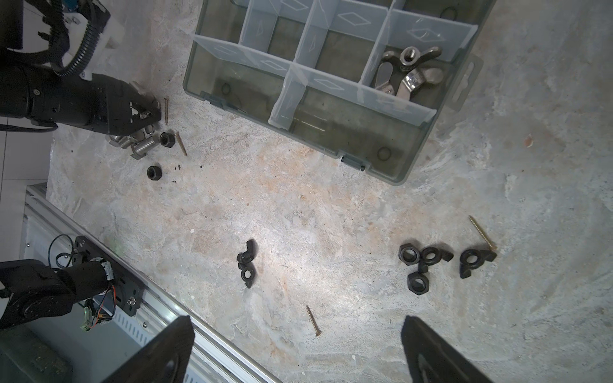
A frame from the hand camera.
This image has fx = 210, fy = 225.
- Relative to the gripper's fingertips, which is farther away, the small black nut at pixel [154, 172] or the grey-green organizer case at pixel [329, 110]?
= small black nut
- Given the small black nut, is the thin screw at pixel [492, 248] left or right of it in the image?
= right
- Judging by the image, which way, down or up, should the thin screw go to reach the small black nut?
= up
